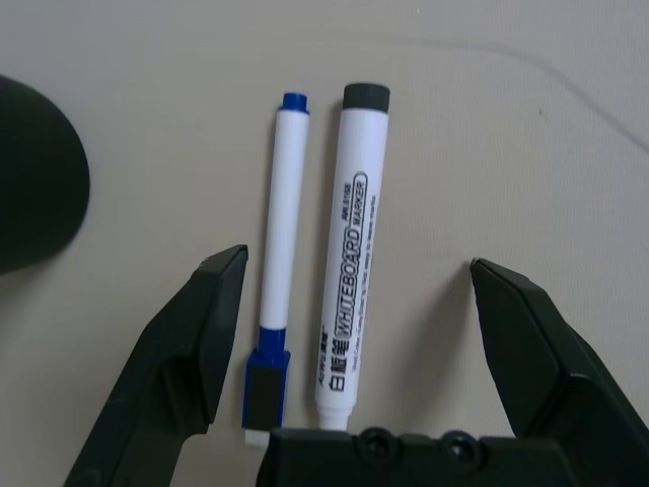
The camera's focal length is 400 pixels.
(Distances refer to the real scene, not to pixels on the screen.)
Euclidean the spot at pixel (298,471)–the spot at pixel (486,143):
11.0 centimeters.
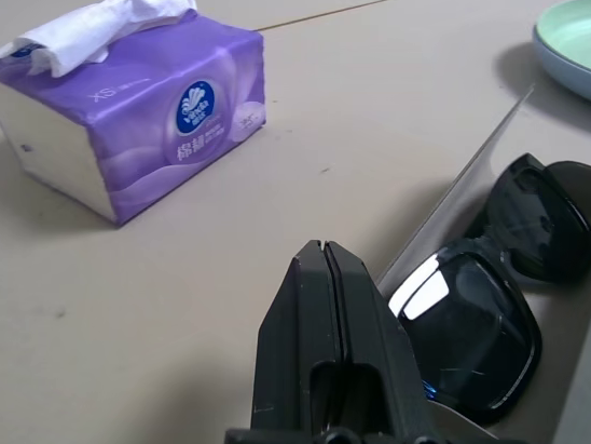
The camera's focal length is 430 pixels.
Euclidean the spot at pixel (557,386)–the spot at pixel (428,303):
5.3 centimeters.
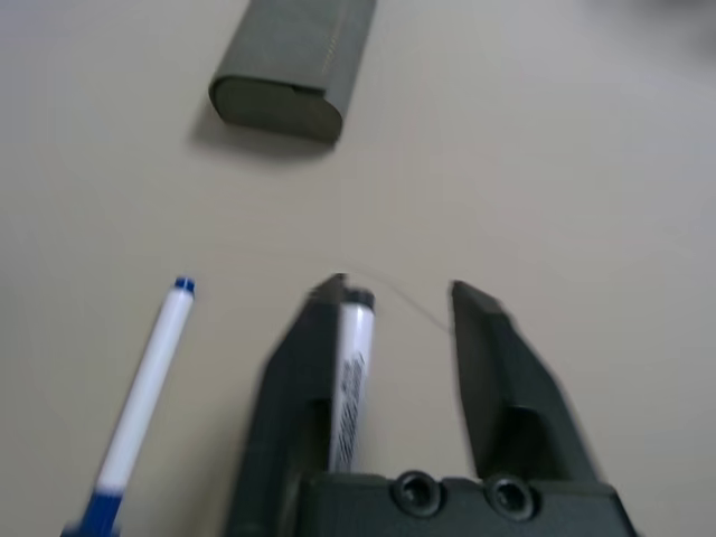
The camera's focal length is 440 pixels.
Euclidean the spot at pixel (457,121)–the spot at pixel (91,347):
18.9 centimeters.
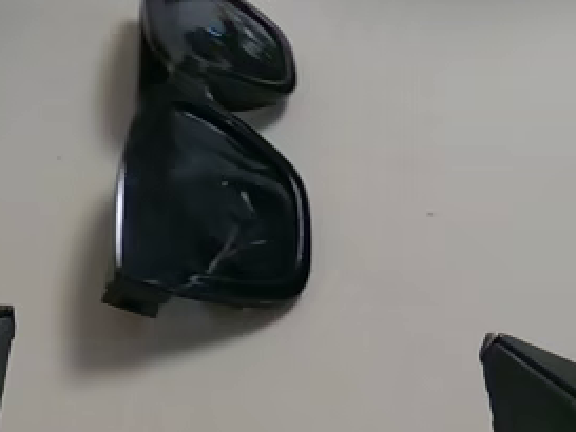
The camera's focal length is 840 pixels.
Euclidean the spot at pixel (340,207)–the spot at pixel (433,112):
5.8 centimeters.
